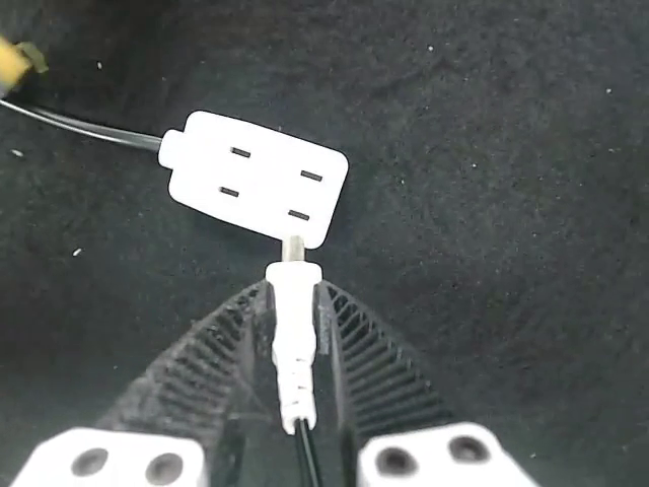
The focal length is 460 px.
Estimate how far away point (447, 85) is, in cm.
14.7
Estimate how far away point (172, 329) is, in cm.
15.9
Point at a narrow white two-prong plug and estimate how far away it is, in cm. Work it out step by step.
Position in the image: (294, 278)
Edges: (294, 236), (294, 433)
Size in the image = 433 - 236 = 197 px
True size ≈ 5.4 cm
Depth = focal length · true size / size in the image = 460 · 5.4 / 197 = 12.6 cm
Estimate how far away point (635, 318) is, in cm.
15.8
